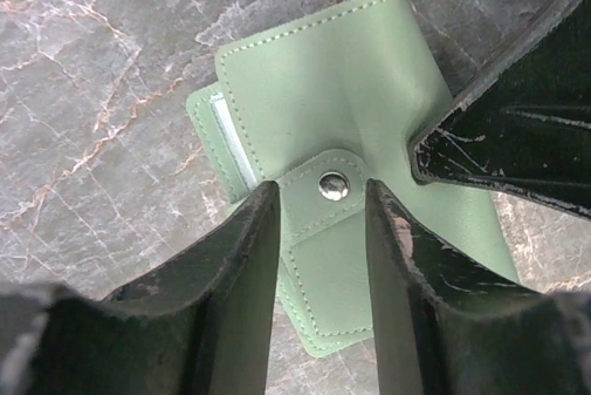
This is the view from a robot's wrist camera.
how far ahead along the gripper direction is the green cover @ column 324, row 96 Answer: 26 mm
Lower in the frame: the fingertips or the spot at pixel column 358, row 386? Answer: the spot at pixel column 358, row 386
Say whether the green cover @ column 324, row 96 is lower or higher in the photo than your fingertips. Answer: higher
